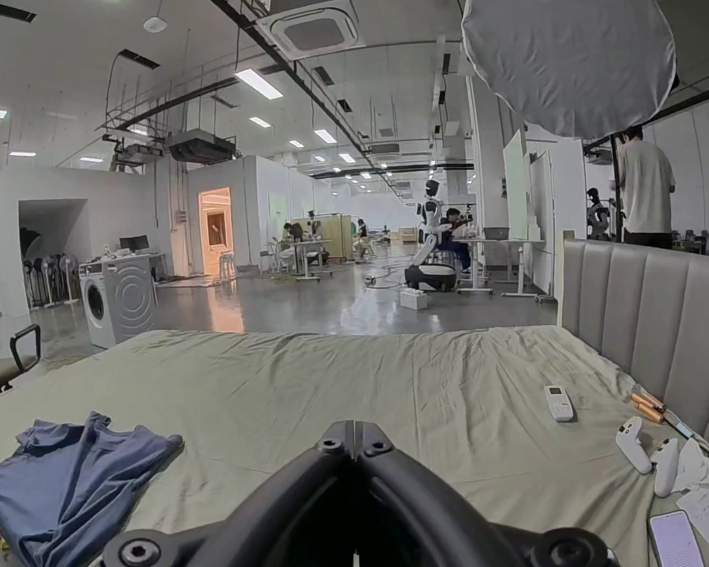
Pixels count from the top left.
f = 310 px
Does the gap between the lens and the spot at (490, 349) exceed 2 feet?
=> yep
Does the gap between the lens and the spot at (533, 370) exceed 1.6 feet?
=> yep
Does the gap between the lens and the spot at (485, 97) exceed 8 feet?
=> yep
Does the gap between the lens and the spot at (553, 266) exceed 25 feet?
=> nope
